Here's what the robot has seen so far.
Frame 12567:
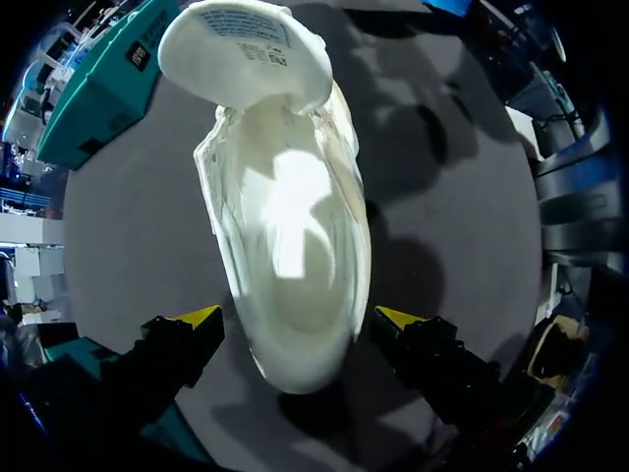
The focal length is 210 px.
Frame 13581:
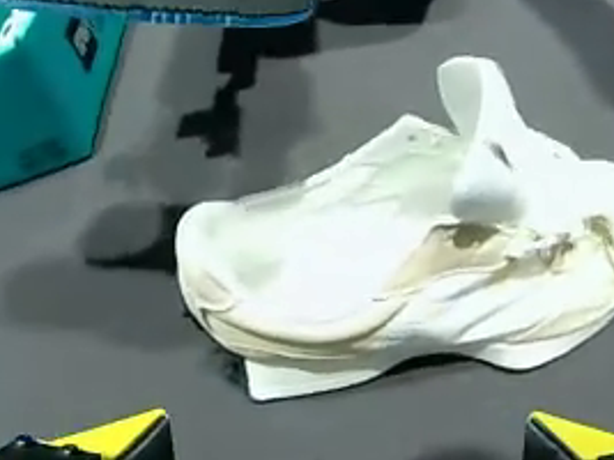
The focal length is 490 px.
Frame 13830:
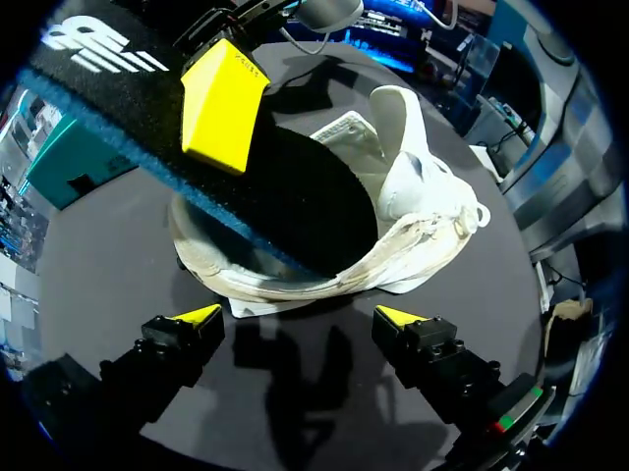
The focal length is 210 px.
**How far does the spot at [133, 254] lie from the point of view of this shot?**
7.2 inches

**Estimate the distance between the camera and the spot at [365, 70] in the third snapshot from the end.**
7.7 inches

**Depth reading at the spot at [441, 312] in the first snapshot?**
7.0 inches

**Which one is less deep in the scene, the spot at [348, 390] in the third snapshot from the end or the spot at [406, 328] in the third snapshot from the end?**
The spot at [406, 328] in the third snapshot from the end

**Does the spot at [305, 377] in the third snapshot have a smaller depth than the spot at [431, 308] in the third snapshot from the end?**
Yes

